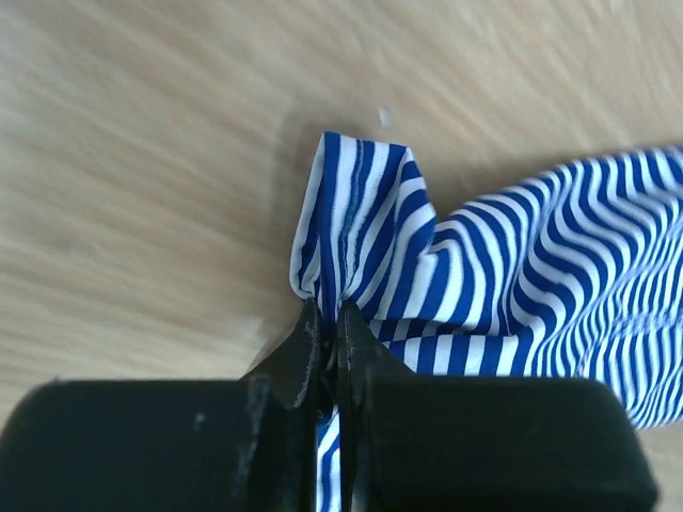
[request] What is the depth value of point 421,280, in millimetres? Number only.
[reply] 141
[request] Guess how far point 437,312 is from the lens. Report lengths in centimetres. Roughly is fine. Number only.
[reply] 15
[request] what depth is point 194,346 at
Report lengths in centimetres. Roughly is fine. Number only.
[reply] 14
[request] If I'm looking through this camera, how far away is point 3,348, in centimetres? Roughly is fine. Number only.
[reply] 12
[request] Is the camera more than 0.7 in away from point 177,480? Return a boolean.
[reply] True
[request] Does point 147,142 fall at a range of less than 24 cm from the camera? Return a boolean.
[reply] True
